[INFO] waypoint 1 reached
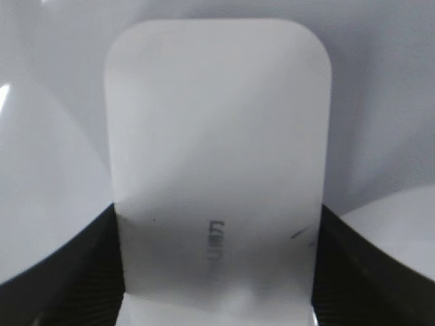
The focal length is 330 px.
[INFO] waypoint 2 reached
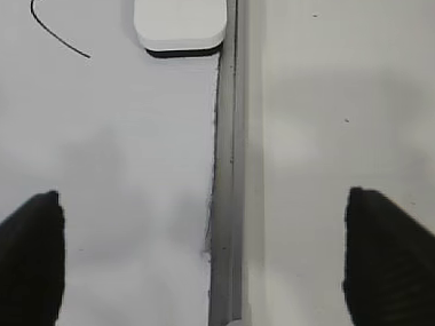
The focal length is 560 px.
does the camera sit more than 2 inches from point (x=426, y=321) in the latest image yep
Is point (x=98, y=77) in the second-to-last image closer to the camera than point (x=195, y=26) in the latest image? yep
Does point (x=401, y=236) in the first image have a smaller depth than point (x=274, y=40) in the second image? yep
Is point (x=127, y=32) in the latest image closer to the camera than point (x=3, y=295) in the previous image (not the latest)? nope
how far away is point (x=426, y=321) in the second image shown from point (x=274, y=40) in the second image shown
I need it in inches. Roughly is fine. 14 inches
